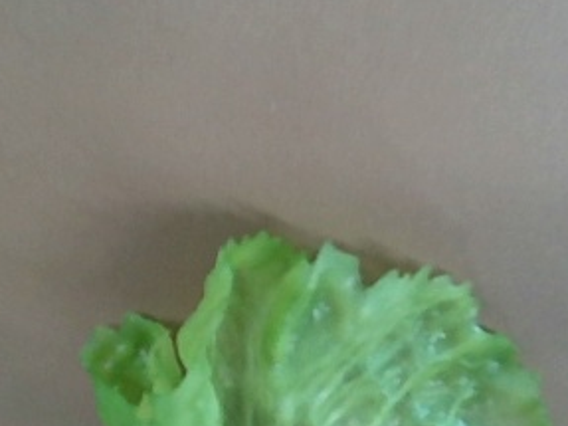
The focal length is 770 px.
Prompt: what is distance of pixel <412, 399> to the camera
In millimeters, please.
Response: 156 mm from the camera.

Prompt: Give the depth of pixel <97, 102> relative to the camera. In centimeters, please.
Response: Looks like 15.3 cm.

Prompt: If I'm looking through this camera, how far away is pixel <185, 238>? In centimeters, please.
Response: Depth: 16.0 cm.

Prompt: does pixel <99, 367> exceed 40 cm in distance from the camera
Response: nope

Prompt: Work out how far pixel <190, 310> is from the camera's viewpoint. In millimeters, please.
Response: Estimated at 164 mm.

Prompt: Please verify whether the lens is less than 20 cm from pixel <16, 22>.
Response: yep

